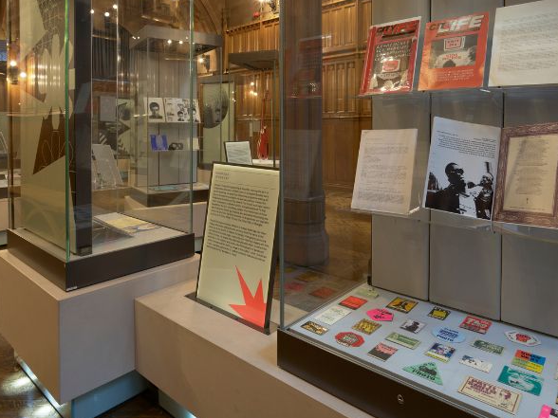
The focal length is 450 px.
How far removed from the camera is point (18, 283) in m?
2.19

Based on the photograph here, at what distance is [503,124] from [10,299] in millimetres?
2400

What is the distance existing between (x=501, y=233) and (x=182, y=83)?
2.17 metres

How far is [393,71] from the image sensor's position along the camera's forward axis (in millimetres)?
1398

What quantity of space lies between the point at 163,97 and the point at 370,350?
7.36 feet

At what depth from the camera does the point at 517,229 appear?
1.24 metres

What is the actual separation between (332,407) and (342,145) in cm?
82

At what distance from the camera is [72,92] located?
1.92m

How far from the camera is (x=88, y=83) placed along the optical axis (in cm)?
199

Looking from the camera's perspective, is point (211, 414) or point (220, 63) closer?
point (211, 414)

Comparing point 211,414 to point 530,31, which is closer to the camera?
point 530,31

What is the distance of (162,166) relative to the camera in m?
3.07

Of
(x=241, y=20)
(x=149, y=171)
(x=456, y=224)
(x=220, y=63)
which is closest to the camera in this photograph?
(x=456, y=224)

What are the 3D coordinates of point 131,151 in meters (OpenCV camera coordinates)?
(-0.91, -0.36, 2.71)

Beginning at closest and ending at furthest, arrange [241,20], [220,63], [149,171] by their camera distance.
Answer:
[149,171]
[220,63]
[241,20]

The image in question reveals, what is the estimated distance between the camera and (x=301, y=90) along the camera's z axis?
56.9 inches

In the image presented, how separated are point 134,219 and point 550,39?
2.27 m

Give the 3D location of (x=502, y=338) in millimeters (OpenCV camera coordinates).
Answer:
(663, 388, 1371)

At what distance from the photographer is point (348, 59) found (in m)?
1.52

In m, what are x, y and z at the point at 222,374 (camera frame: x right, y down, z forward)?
(-0.21, 0.61, 1.61)

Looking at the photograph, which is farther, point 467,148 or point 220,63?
point 220,63

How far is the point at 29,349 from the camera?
2.11 metres

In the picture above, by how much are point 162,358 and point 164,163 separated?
1568 millimetres
